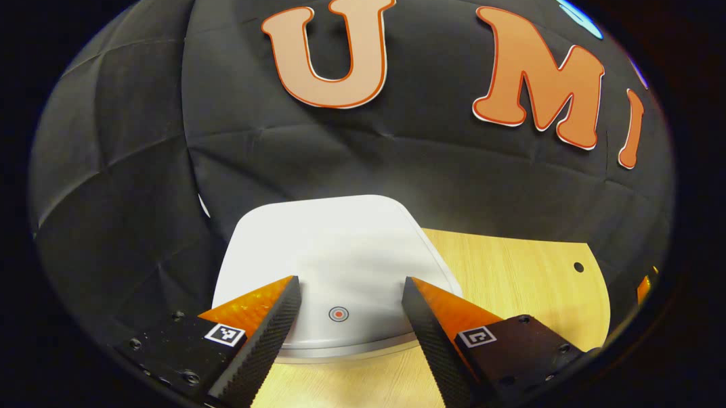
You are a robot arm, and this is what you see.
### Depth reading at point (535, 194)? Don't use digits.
eighteen inches

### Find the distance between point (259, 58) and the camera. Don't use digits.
fourteen inches

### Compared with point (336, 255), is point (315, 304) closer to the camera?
yes

